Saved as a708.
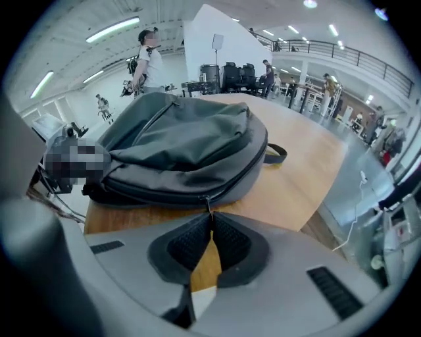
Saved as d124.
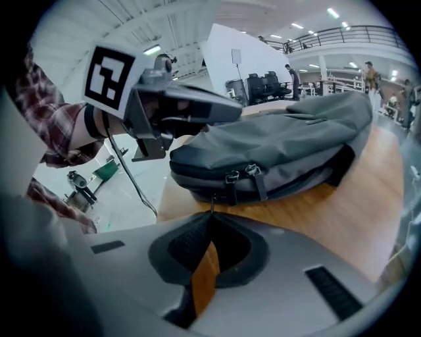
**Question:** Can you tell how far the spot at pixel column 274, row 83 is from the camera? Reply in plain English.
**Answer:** The estimated depth of the spot at pixel column 274, row 83 from the camera is 233.3 centimeters.

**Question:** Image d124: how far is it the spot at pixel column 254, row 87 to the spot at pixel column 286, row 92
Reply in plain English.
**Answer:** Straight-line distance, the spot at pixel column 254, row 87 to the spot at pixel column 286, row 92: 106.0 centimeters.

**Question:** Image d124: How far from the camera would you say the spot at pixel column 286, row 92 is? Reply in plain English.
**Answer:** Relative to the camera, the spot at pixel column 286, row 92 sits at a depth of 232.9 centimeters.

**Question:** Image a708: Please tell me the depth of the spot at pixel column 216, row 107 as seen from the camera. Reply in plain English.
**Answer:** From the lens, the spot at pixel column 216, row 107 is about 27.7 centimeters away.

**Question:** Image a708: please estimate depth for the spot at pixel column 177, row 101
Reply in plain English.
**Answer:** The range from the camera to the spot at pixel column 177, row 101 is 27.2 centimeters.

